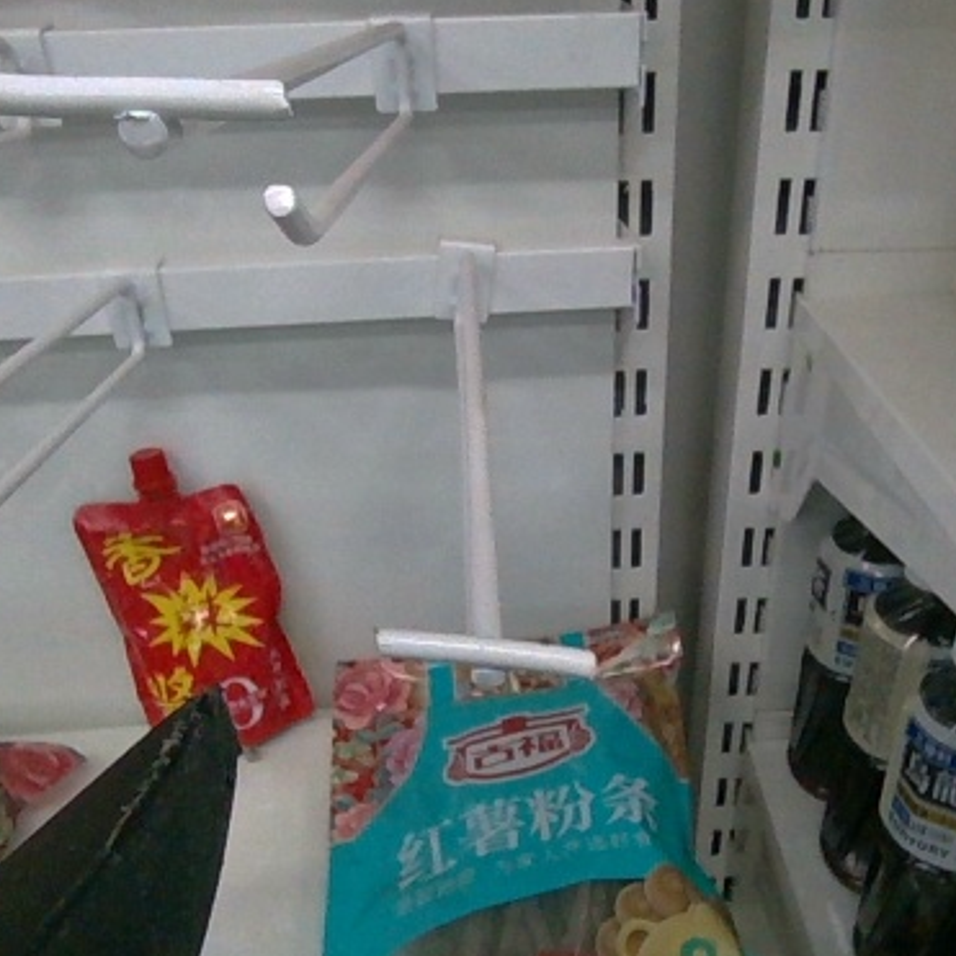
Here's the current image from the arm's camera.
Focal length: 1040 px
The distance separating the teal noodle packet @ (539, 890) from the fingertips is 37 cm.
